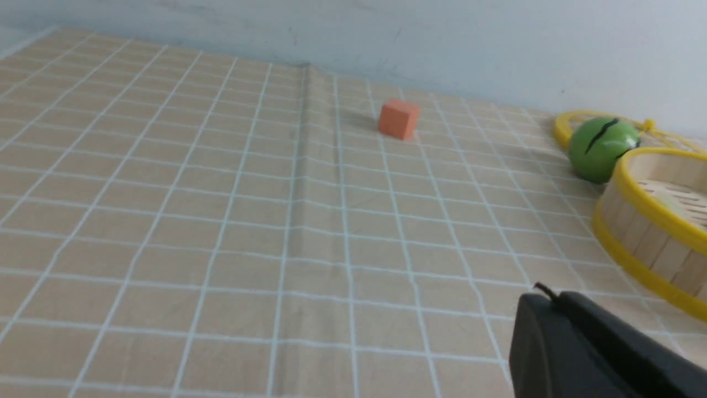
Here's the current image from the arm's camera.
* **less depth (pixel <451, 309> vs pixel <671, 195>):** pixel <451, 309>
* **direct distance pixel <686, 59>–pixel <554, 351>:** 86.7 cm
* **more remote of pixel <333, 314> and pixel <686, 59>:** pixel <686, 59>
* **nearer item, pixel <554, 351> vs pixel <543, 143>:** pixel <554, 351>
